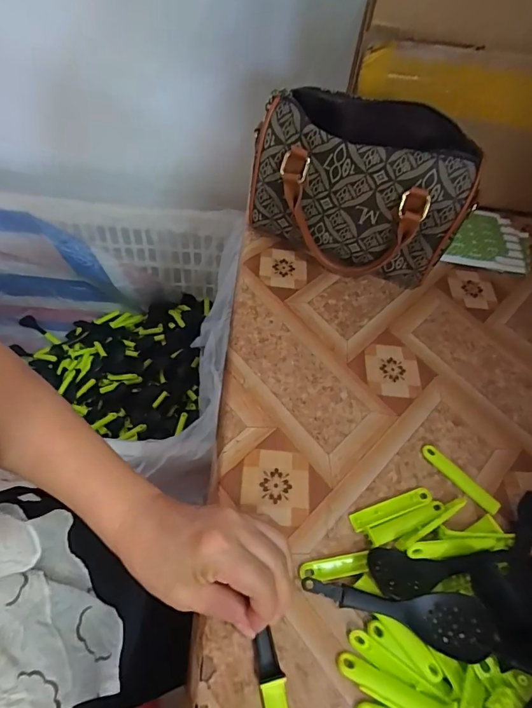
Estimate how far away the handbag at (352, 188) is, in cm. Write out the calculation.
Edges: (253, 159), (475, 204)
True size ≈ 25.8 cm
Apparent size = √((475 − 253)² + (204 − 159)²) = 227 px
Focal length ≈ 420 px
Depth = focal length × true size / apparent size = 420 × 25.8 / 227 = 47.7 cm
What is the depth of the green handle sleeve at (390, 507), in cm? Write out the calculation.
Edges: (350, 525), (429, 491)
True size ≈ 7.2 cm
Apparent size = √((429 − 350)² + (525 − 491)²) = 86 px
Depth = focal length × true size / apparent size = 420 × 7.2 / 86 = 35.2 cm
